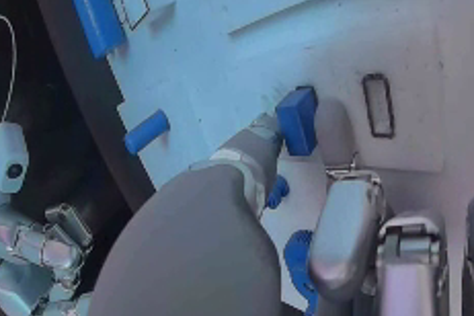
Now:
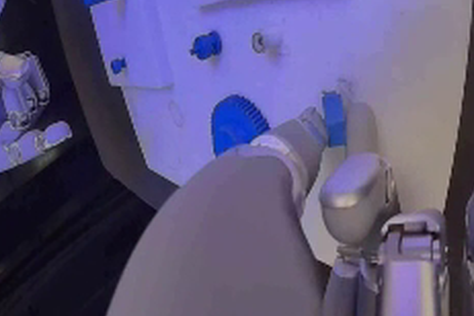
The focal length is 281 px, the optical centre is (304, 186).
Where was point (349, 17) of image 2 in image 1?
[437, 191]
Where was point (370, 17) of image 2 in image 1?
[458, 193]
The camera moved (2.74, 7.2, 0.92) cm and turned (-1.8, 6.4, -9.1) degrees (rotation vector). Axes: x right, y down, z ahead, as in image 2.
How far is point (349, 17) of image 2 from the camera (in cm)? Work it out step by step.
Match in image 1: (437, 191)
Lens distortion: too large to triangulate
Depth ≈ 12.5 cm
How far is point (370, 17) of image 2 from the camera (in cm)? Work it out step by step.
Match in image 1: (458, 193)
Lens distortion: too large to triangulate
Depth ≈ 12.0 cm
